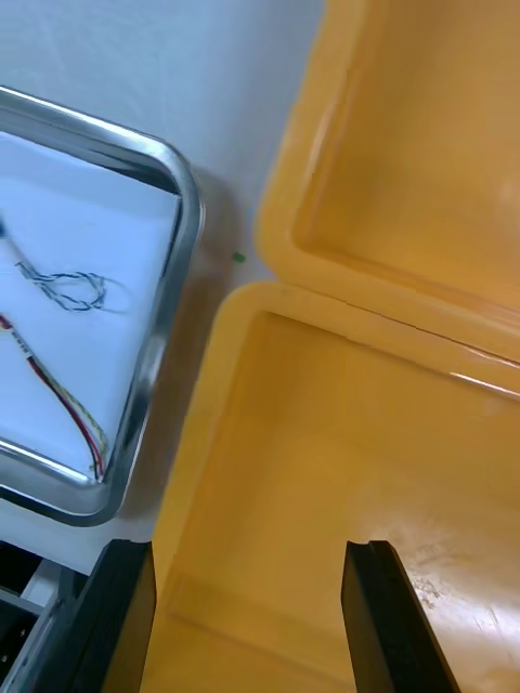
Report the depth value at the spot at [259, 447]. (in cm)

Estimated at 29.1 cm.

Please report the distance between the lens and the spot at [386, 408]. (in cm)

27.1 cm.

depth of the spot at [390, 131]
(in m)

It's roughly 0.232 m from the lens.

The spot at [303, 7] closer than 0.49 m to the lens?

yes

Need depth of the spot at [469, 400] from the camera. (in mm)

I'd say 262 mm.

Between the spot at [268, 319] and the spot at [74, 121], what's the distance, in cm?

approx 15.3 cm

